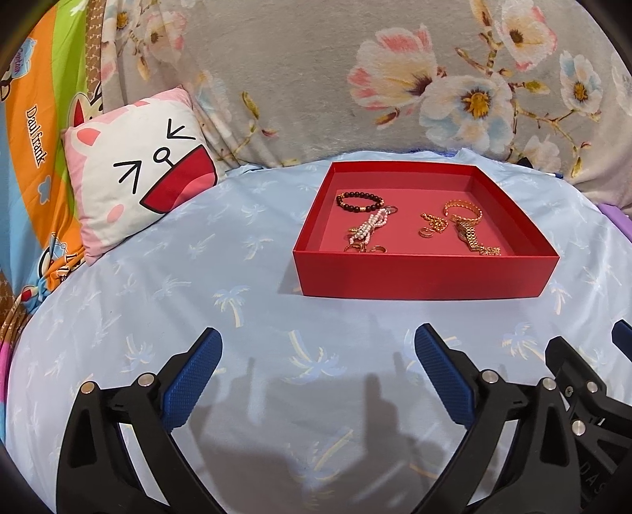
Operator: Which one is deeper in the image, point x=369, y=303 or point x=305, y=157?
A) point x=369, y=303
B) point x=305, y=157
Robot: B)
Operator: Which one is deeper in the image, point x=497, y=338 or point x=309, y=143?
A) point x=309, y=143
B) point x=497, y=338
Robot: A)
Operator: Which one is deeper in the image, point x=232, y=307 or point x=352, y=191?
A) point x=352, y=191
B) point x=232, y=307
Robot: A)
Operator: depth from camera for point x=149, y=214
A) 0.82m
B) 1.74m
C) 0.38m
Robot: C)
